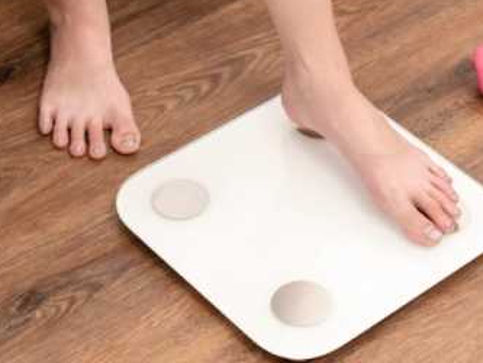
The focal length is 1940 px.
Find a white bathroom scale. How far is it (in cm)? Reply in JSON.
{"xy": [293, 233], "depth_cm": 193.9}
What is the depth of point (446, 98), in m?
2.108
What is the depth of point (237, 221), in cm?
195.3
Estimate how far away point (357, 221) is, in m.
1.946
